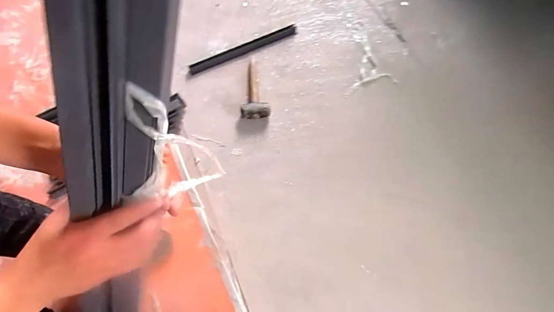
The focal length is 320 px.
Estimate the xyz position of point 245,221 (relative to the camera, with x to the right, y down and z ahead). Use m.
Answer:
(-0.098, 0.199, 0.974)

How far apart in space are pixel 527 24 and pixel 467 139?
1.978 feet

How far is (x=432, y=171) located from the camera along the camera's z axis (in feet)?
3.122

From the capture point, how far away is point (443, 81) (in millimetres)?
1059

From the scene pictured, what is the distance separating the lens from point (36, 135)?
34.8cm

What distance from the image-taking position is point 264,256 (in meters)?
0.936

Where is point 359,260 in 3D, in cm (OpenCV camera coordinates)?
(23.6, 30.0, 91.4)

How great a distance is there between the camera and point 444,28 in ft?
3.973

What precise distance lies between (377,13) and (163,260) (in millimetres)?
1201

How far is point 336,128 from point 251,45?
18.32 inches

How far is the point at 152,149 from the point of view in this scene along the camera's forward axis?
0.315 metres

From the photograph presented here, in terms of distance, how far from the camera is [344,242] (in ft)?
3.072

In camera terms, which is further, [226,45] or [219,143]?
[226,45]

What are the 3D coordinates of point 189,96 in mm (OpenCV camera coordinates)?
(-309, -211, 1122)

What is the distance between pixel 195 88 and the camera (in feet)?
3.723

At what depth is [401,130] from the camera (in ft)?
3.272

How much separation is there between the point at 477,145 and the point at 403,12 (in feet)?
2.169

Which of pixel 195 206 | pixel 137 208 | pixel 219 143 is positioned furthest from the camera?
pixel 219 143

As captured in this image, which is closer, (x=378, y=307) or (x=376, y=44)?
(x=378, y=307)

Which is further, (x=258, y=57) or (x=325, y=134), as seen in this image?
(x=258, y=57)

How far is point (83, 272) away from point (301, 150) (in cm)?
76.5

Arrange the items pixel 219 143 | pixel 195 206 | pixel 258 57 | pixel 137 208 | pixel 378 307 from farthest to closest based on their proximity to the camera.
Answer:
pixel 258 57 → pixel 219 143 → pixel 195 206 → pixel 378 307 → pixel 137 208

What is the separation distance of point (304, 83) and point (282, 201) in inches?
17.51
